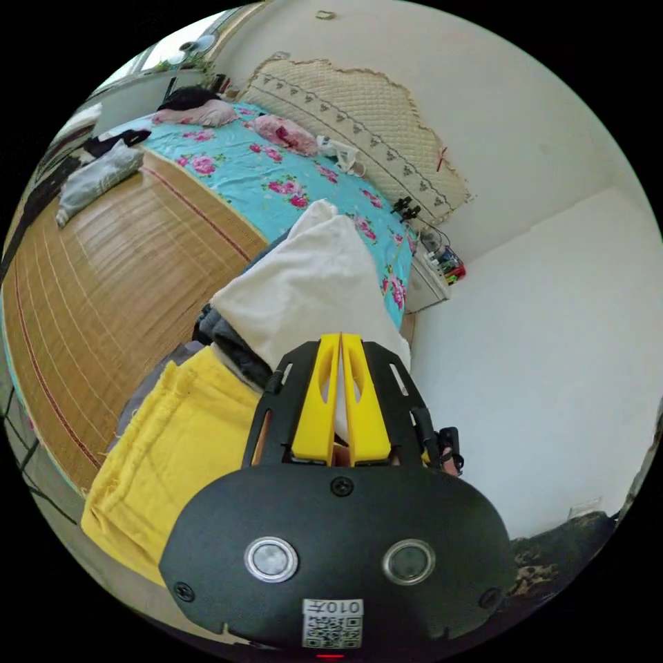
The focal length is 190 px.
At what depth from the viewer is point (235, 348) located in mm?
183
